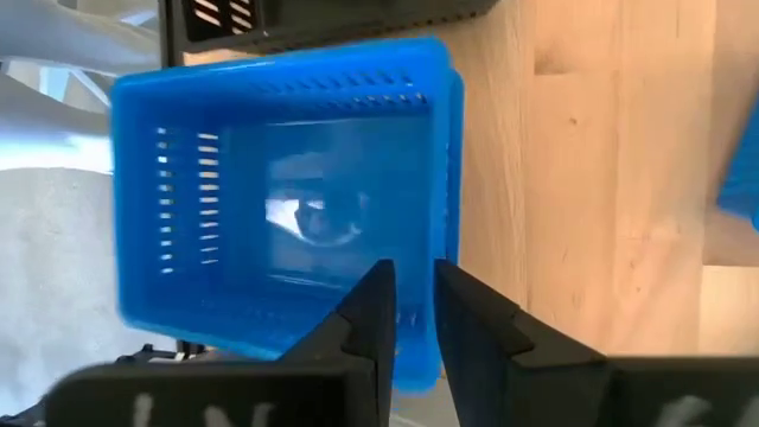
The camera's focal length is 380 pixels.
Question: Looking at this shot, is the blue basket at (288, 152) on the left side of the fingertips? (Y/N)
Answer: Y

Question: Assuming the fingertips can cover 10cm in a straight line, is the slotted black basket at (222, 33) close enough for them to reach? (Y/N)
Answer: N

